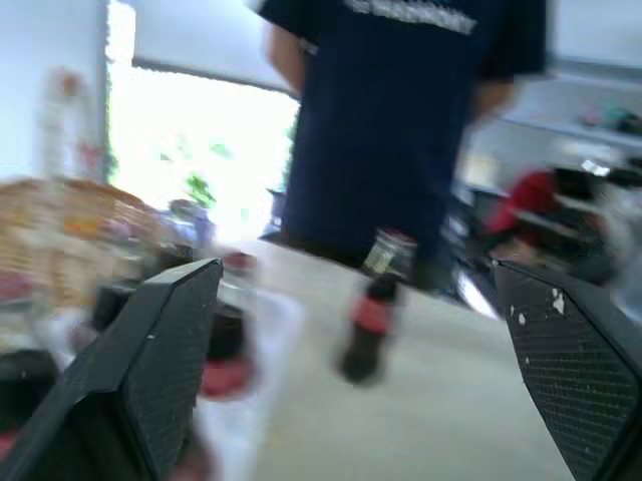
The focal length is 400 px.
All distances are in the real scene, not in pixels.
- spatial distance point (441, 200) to point (415, 36): 33 cm
- point (296, 61)/point (231, 333) closer to camera: point (231, 333)
- point (562, 416) to point (169, 456) straight line: 7 cm
- distance point (296, 61) to point (168, 316): 85 cm
- depth to point (168, 316): 7 cm
- camera depth of point (169, 456): 7 cm
